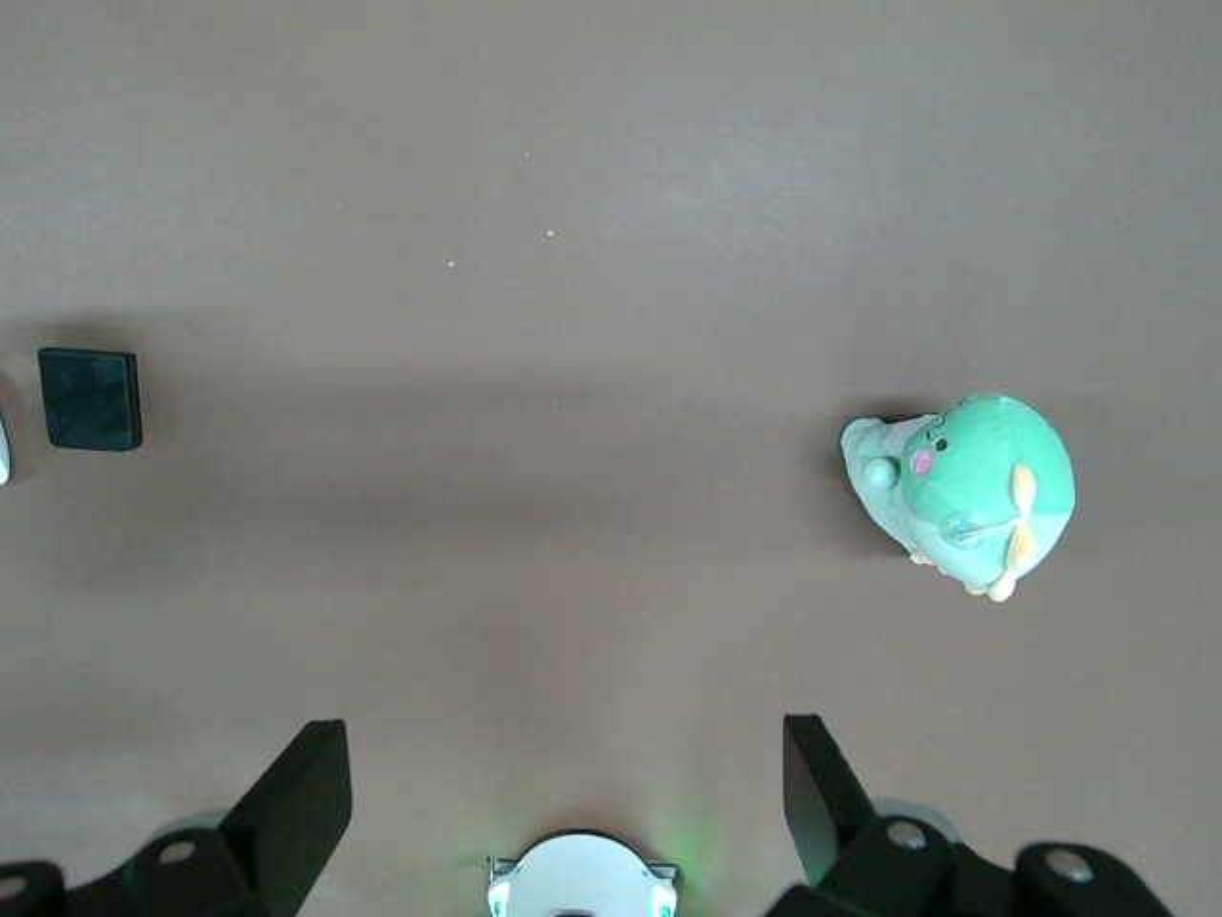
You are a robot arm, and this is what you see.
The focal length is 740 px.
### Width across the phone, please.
78 mm

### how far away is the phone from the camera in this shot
608 mm

